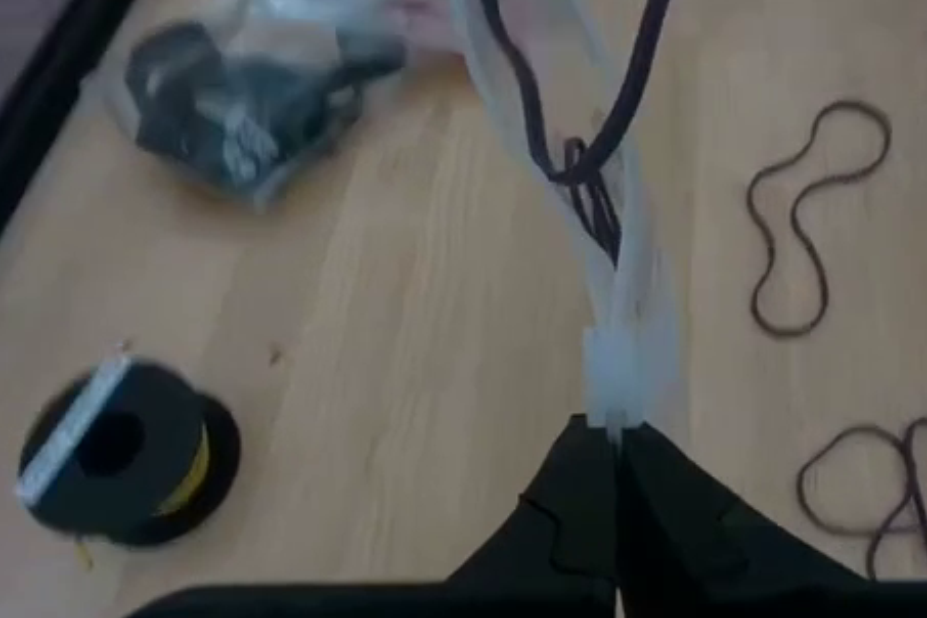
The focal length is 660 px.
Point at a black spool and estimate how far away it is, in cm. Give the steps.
Position in the image: (136, 488)
Edge pixels: (87, 432), (207, 517)
Apparent span = sqrt((207 - 87)**2 + (517 - 432)**2) = 147 px
Actual span ~ 5.4 cm
Distance = focal length * actual span / apparent span = 660 * 5.4 / 147 = 24.2 cm
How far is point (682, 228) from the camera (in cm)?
31.3
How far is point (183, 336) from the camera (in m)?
0.30
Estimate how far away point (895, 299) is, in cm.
29.2
